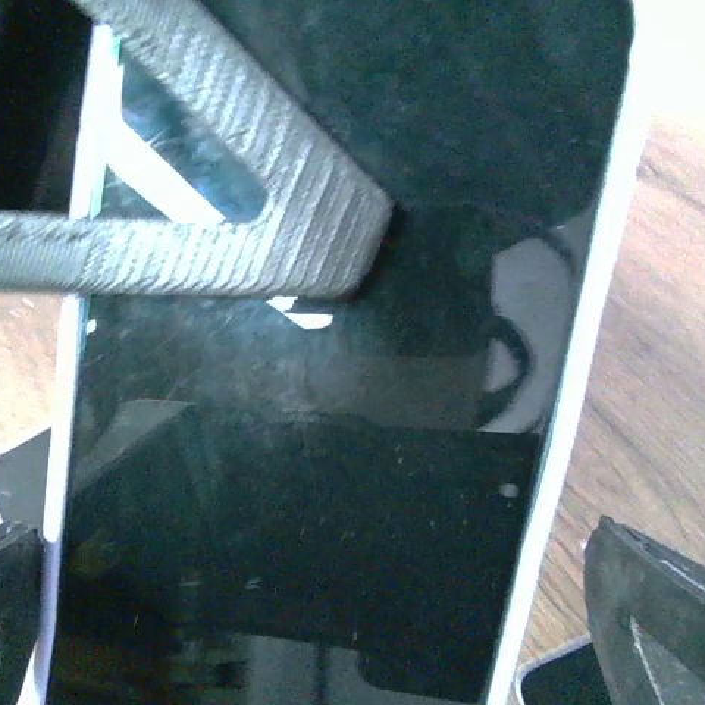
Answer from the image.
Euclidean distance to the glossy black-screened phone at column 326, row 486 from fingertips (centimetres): 1.7
